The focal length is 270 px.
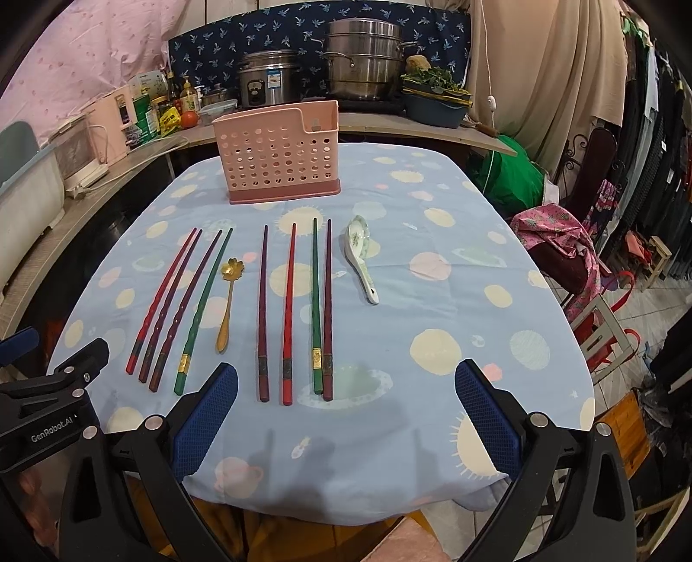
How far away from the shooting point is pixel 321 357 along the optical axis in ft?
0.720

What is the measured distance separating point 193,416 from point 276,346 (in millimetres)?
157

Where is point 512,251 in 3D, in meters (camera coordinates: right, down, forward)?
(0.231, -0.055, 0.324)

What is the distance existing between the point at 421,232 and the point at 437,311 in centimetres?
13.0

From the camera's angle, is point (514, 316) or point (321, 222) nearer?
point (514, 316)

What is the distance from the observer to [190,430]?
2.63 inches

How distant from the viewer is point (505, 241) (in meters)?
0.341

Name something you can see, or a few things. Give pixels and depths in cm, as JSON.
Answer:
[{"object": "pink perforated utensil holder", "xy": [281, 158], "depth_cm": 35.0}, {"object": "white ceramic spoon", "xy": [359, 260], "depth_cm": 29.4}, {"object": "gold flower spoon", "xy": [228, 298], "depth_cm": 26.5}, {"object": "blue spotted cloth", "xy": [454, 268], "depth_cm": 29.4}]

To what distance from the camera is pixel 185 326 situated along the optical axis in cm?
23.9

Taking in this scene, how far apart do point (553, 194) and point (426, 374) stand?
3.633 ft

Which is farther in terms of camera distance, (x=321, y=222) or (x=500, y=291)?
(x=321, y=222)

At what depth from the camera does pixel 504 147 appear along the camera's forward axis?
2.191ft

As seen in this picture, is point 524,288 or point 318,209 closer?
point 524,288

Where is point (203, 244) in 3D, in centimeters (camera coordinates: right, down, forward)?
(-20.0, -6.3, 32.9)

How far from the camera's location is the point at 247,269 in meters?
0.295

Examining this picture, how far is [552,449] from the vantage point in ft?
0.159

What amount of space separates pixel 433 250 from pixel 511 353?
0.507ft

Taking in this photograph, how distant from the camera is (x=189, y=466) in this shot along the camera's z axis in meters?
0.060
